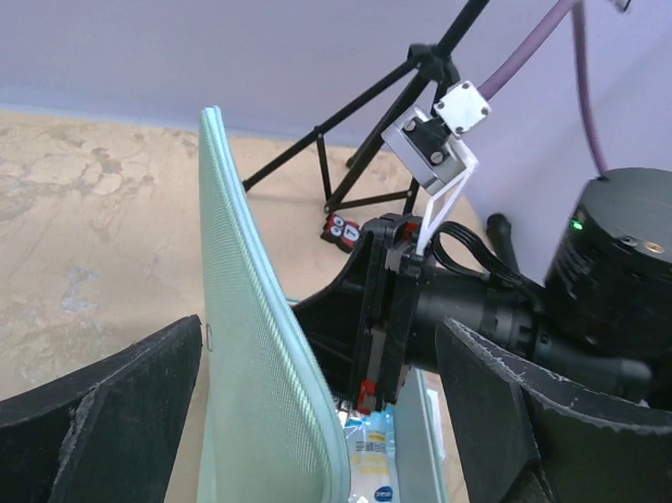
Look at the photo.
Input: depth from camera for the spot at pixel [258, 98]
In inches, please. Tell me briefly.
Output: The depth of the spot at pixel [258, 98] is 27.4 inches.
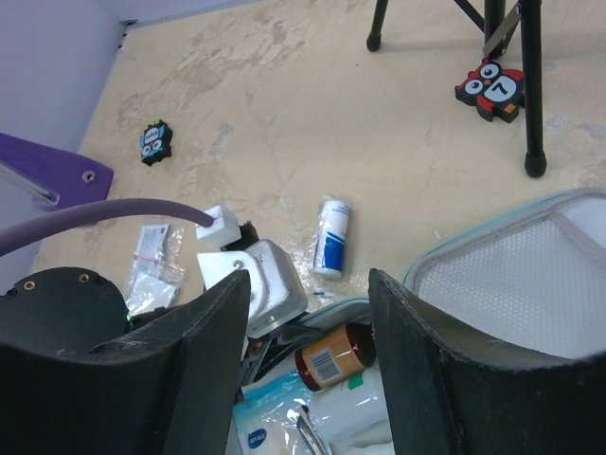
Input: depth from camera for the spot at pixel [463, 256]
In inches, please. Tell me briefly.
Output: The depth of the spot at pixel [463, 256] is 13.2 inches.
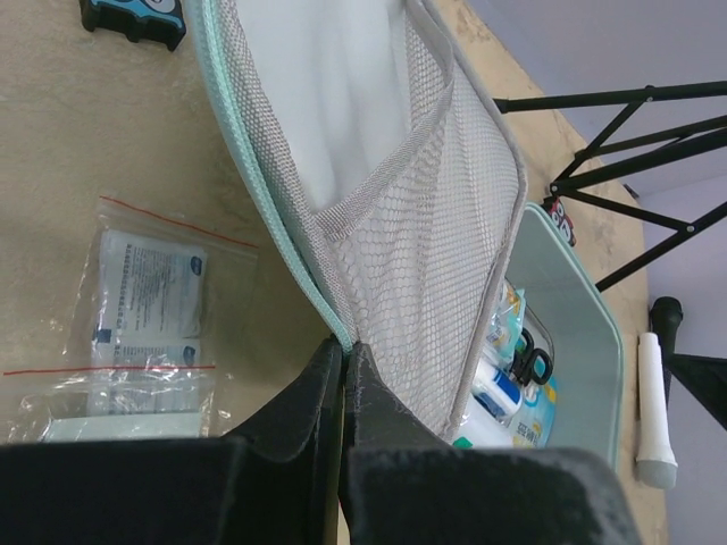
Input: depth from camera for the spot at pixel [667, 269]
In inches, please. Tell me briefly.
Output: The depth of the spot at pixel [667, 269] is 32.0 inches.
